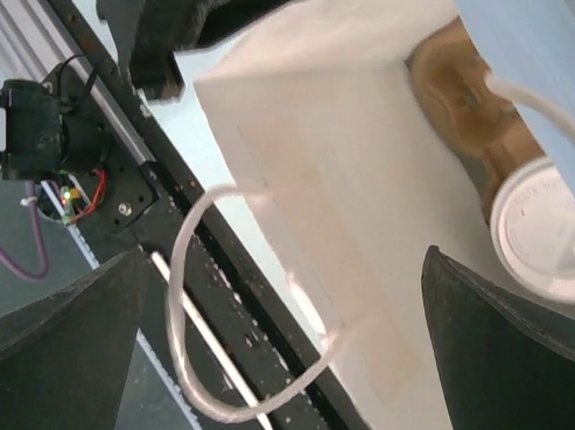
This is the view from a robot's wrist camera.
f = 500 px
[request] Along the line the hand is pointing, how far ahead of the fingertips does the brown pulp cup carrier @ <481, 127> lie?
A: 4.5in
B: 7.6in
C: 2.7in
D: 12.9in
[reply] B: 7.6in
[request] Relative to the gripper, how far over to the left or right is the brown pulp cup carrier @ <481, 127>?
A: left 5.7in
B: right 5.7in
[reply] B: right 5.7in
